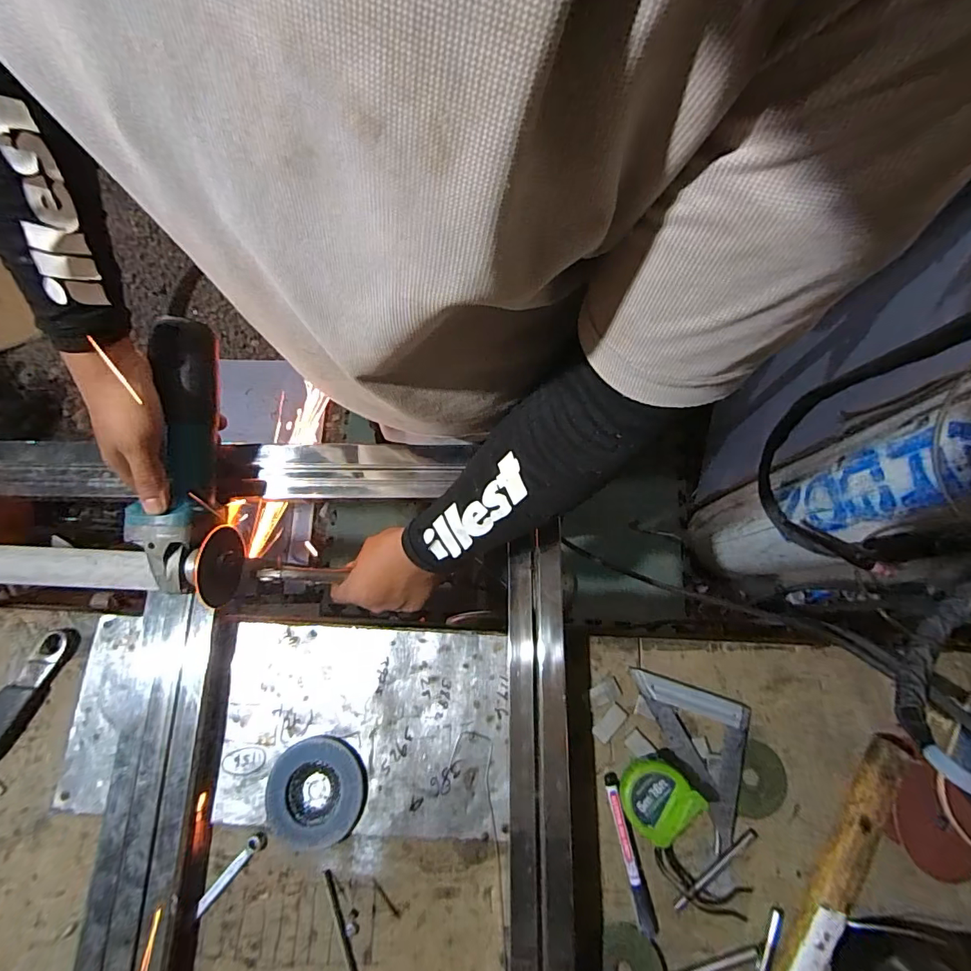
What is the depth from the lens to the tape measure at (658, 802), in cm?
44.6
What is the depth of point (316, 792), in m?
0.46
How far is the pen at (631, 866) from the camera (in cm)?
44.7
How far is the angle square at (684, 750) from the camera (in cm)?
47.1
